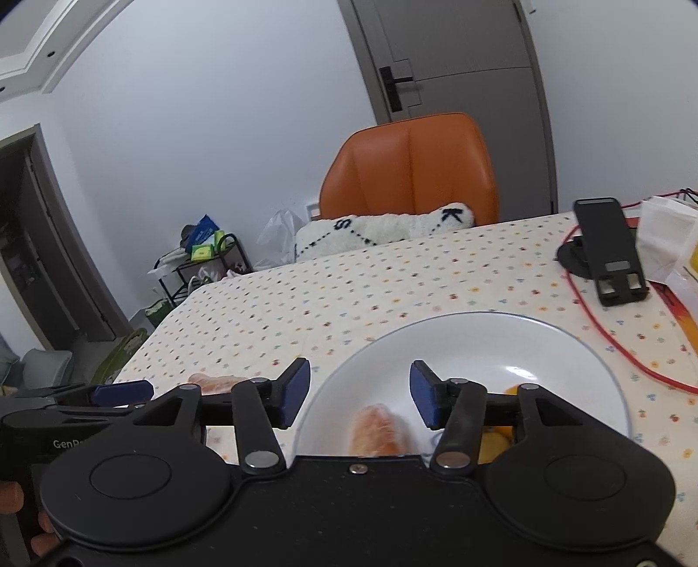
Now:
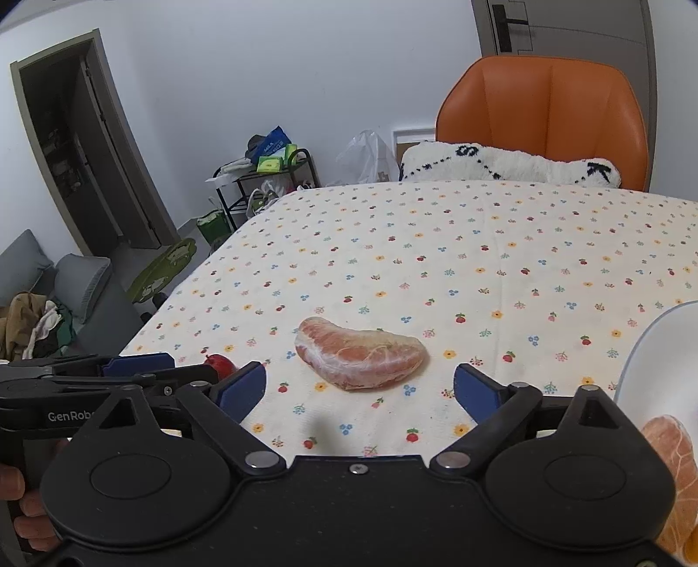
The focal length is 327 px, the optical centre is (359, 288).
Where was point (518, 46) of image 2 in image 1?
[408, 103]
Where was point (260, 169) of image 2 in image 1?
[194, 257]
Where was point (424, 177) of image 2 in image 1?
[312, 254]
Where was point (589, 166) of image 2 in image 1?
[443, 213]
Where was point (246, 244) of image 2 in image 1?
[166, 331]
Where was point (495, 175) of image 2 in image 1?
[366, 241]
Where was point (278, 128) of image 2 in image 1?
[206, 216]
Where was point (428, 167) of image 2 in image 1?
[313, 244]
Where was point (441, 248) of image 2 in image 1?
[279, 318]
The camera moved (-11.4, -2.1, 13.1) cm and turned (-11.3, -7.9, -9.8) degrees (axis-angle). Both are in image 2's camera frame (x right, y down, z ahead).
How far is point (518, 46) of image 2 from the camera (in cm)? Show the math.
Match in image 1: (408, 103)
Lens distortion: too large to triangulate
Depth by eye ≈ 99.4 cm
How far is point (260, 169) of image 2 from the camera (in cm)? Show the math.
Match in image 1: (194, 257)
Lens distortion: too large to triangulate
Depth by eye ≈ 162.9 cm
